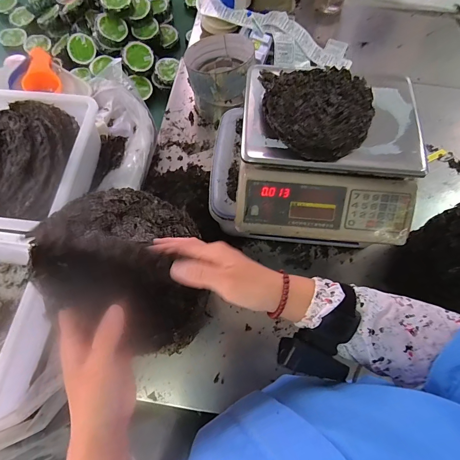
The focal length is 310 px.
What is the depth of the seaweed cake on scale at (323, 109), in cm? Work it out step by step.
Edge pixels: (261, 114), (374, 114)
True size ≈ 20.2 cm
Size in pixels = 374 − 261 = 113 px
Distance from the camera = focal length × true size / size in pixels = 310 × 20.2 / 113 = 55.4 cm
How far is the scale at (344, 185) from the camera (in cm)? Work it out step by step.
Edge pixels: (240, 153), (426, 155)
True size ≈ 36.3 cm
Size in pixels = √((426 − 240)² + (155 − 153)²) = 186 px
Distance from the camera = focal length × true size / size in pixels = 310 × 36.3 / 186 = 60.5 cm
